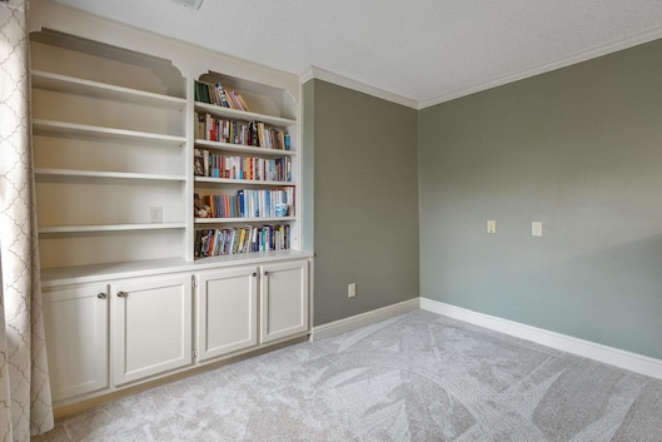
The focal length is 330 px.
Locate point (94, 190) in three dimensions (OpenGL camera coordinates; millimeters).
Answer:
(-1613, 209, -2259)

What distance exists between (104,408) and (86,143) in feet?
5.46

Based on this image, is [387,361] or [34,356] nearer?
[34,356]

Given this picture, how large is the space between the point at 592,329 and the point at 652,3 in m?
2.16

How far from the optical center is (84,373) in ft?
6.19

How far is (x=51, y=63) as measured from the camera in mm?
2101

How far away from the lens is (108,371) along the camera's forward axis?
195 centimetres

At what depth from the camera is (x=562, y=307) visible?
2.63 m

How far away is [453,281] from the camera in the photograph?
133 inches

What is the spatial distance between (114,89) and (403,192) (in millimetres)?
2658

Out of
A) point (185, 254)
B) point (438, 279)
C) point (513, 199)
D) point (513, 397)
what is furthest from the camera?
point (438, 279)

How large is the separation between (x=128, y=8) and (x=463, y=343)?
3340 millimetres

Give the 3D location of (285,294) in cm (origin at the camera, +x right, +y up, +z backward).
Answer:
(-36, -59, -267)

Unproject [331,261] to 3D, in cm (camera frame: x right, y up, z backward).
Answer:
(0, -35, -296)

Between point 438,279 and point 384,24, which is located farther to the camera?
point 438,279

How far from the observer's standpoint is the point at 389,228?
11.2ft

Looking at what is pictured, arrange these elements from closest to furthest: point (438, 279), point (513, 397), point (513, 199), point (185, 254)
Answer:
point (513, 397), point (185, 254), point (513, 199), point (438, 279)

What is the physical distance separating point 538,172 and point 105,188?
3336mm

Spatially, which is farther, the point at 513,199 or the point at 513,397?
the point at 513,199

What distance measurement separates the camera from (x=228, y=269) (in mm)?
2363

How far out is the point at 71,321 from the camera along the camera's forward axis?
184 cm

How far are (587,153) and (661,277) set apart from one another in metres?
0.96

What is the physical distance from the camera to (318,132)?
9.33ft
